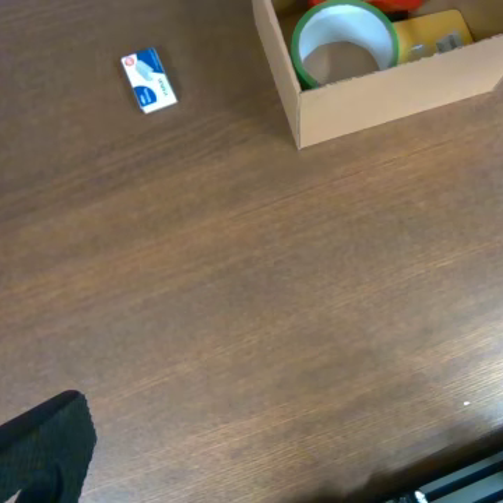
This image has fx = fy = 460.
[request] If this image were mirrored top-to-bottom, would the eraser then be to the right or left of the tape roll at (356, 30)?
[reply] Left.
[request] Which way should the gripper move sideways to back away from the eraser, right or left, from the camera's view?
[reply] Right.
[request] Would a small pan to the left move the tape roll closer to the edge of the picture?
[reply] Yes.
